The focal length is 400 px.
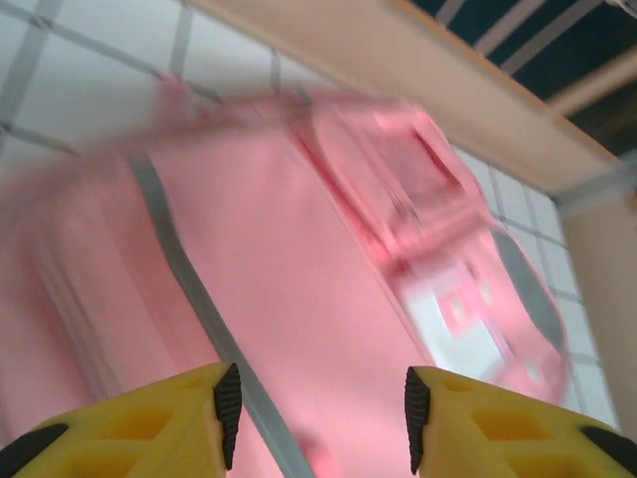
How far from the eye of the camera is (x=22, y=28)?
29.0cm

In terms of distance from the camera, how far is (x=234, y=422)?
0.09 metres

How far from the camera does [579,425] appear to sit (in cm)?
6.4

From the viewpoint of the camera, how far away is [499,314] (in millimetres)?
271

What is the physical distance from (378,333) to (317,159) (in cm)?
11.0

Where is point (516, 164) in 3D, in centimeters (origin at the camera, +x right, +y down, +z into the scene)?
(35.0, -13.4, 68.6)

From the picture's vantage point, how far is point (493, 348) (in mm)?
252

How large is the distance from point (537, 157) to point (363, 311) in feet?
2.02

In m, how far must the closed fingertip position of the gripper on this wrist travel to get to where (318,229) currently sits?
0.14

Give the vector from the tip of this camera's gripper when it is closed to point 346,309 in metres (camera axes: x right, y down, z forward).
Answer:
(0.015, 0.003, 0.124)

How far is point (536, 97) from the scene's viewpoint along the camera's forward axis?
55.1 centimetres

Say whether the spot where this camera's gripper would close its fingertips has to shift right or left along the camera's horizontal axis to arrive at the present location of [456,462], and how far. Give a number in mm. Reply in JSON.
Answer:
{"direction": "right", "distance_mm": 22}

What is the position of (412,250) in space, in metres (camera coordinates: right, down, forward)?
(0.062, 0.006, 0.253)

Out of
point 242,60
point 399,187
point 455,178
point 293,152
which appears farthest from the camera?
point 242,60

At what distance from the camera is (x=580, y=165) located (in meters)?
0.71

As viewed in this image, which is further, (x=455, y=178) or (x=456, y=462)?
(x=455, y=178)

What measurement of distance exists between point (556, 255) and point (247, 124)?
0.63m

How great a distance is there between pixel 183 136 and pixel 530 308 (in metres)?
0.28

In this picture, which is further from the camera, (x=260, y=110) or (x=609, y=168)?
(x=609, y=168)

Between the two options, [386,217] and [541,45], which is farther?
[541,45]

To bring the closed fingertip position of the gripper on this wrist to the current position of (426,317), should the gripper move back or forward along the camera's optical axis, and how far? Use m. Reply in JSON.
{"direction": "forward", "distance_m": 0.135}

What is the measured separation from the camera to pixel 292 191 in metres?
0.23

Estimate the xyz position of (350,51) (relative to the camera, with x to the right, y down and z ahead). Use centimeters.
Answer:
(4.1, -22.6, 46.6)

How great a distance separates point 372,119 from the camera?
30.6 centimetres

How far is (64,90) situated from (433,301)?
304 mm

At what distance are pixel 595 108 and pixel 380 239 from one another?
0.54m

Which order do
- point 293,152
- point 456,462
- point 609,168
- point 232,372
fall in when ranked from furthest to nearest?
point 609,168, point 293,152, point 232,372, point 456,462
